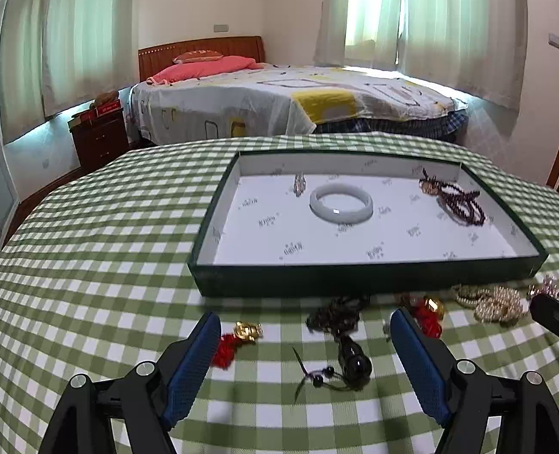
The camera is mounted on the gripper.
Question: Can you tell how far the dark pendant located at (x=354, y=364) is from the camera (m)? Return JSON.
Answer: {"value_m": 0.131}

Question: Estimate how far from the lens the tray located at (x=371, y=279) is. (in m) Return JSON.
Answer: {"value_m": 0.173}

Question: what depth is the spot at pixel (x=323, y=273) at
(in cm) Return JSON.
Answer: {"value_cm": 16.9}

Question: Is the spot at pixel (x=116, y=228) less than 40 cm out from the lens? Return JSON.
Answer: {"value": true}

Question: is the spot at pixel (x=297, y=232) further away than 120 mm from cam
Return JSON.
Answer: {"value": true}

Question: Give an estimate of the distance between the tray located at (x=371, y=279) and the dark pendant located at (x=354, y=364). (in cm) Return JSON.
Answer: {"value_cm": 6.4}

